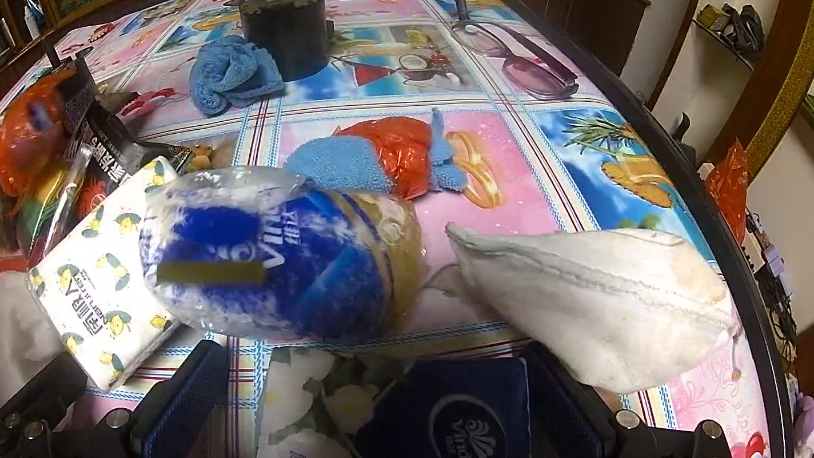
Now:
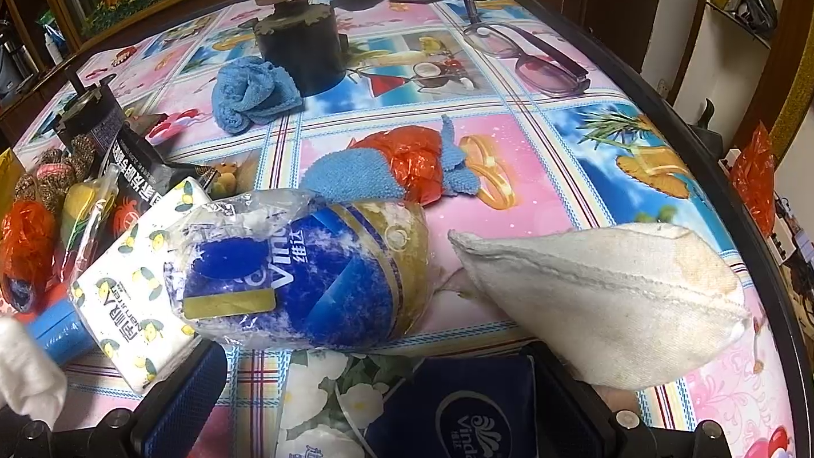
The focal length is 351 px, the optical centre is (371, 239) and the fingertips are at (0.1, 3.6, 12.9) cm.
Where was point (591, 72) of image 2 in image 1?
[579, 77]
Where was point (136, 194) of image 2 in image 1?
[105, 174]
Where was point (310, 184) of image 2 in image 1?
[294, 169]
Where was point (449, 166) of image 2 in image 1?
[437, 160]
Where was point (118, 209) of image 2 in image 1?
[85, 191]
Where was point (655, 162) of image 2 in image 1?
[639, 170]
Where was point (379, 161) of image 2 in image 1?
[368, 150]
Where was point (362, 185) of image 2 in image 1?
[350, 174]
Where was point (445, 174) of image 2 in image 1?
[433, 168]
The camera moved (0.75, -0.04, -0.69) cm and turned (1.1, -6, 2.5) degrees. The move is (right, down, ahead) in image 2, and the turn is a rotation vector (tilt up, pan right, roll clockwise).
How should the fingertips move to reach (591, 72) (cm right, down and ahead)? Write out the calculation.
Match in image 1: (579, 77)
Lens distortion: too large to triangulate
Depth ≈ 21.2 cm
Right of the camera ≈ 17.3 cm
Down from the camera ≈ -13.1 cm
Offset = (right, down, depth) - fingertips = (17.3, -13.1, 21.2) - (0.1, 3.6, 12.9) = (17.2, -16.7, 8.3) cm
Between the fingers? no
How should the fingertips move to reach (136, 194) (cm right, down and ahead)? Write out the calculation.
Match in image 1: (105, 174)
Lens distortion: too large to triangulate
Depth ≈ 14.3 cm
Right of the camera ≈ -11.5 cm
Down from the camera ≈ -2.2 cm
Offset = (right, down, depth) - fingertips = (-11.5, -2.2, 14.3) - (0.1, 3.6, 12.9) = (-11.6, -5.8, 1.4) cm
Between the fingers? no
